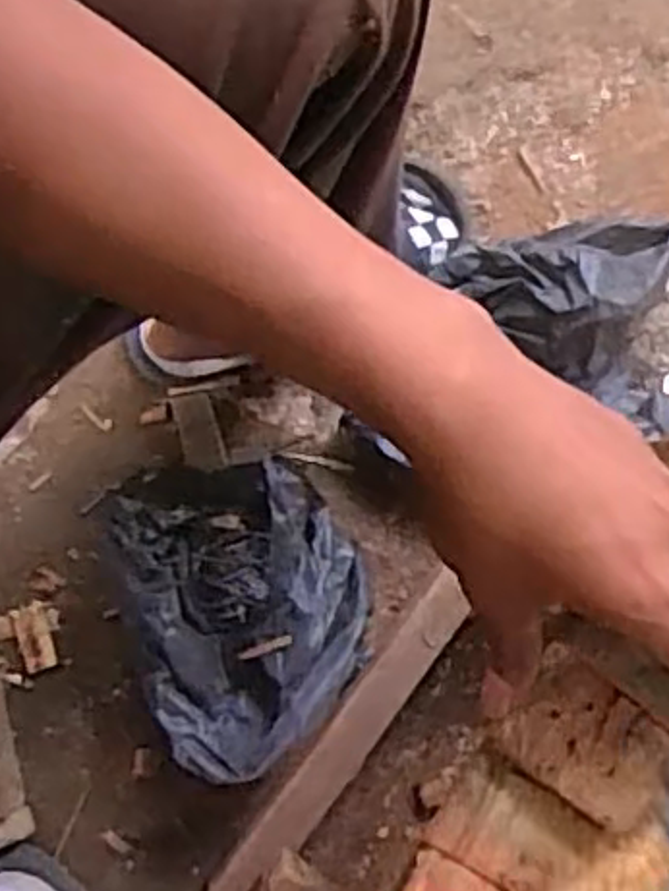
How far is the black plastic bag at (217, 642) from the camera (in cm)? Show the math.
Endpoints: (239, 463), (238, 786)
Actual span ≈ 22.7 cm
Span in pixels = sqrt((239 - 238)^2 + (786 - 463)^2) = 323 px
Focal length ≈ 1110 px
Depth = focal length * actual span / span in pixels = 1110 * 22.7 / 323 = 78.0 cm
